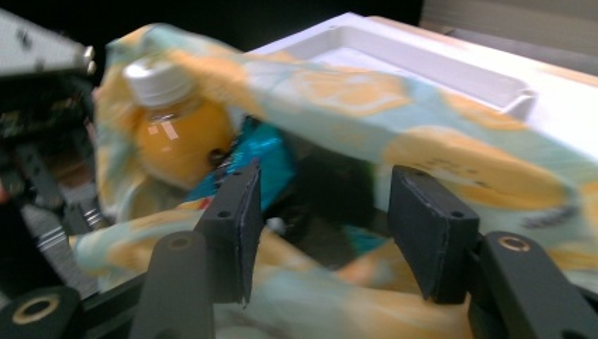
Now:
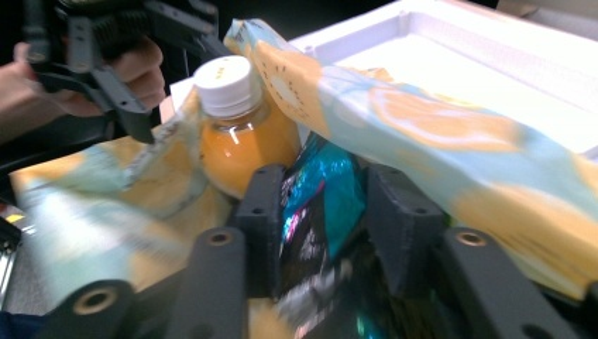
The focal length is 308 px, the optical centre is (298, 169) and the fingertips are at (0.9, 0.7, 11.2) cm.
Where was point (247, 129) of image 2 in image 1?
[182, 116]
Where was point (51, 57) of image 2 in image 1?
out of view
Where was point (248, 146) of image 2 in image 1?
[186, 132]
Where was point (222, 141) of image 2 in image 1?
[158, 129]
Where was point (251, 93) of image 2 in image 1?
[182, 83]
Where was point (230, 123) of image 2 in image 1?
[165, 111]
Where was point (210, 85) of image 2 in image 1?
[141, 74]
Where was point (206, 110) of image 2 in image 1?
[140, 100]
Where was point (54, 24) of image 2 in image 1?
out of view
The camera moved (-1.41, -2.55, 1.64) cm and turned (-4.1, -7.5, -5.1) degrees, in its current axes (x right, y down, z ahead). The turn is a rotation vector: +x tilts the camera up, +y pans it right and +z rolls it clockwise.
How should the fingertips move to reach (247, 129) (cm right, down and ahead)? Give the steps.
Same point in image 1: (182, 116)
Lens distortion: small
With the camera's turn undone = (182, 116) rotated by (4.1, 7.5, 5.1) degrees = (231, 87)
Parallax in y = 87 − 129 = -42 px
Pixels from centre = 87 − 169 = -82 px
Depth = (focal length × move down − pixels from centre × move ahead) ÷ parallax = (308 × (-2.55) − (-82) × 1.64) ÷ (-42) = (-785.4 − (-134.48)) ÷ (-42) = -650.92 ÷ (-42) = 15.5 cm
Right of the camera = (x − centre x) × depth ÷ focal length = (247 − 298) × 15.5 ÷ 308 = -2.6 cm
Down from the camera = (y − centre y) × depth ÷ focal length = (129 − 169) × 15.5 ÷ 308 = -2.0 cm
Offset = (right, down, depth) − fingertips = (-2.6, -2.0, 15.5) − (0.9, 0.7, 11.2) = (-3.5, -2.7, 4.3) cm
Is that point where the fingertips would close? no
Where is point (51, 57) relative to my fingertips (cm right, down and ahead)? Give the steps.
Same point in image 1: out of view, so can't triangulate
Estimated depth ≈ 17.8 cm
Right of the camera = (x − centre x) × depth ÷ focal length = (51 − 298) × 17.8 ÷ 308 = -14.3 cm
Down from the camera = (y − centre y) × depth ÷ focal length = (57 − 169) × 17.8 ÷ 308 = -6.5 cm
Offset = (right, down, depth) − fingertips = (-14.3, -6.5, 17.8) − (0.9, 0.7, 11.2) = (-15.2, -7.2, 6.6) cm
Is that point where the fingertips would close? no
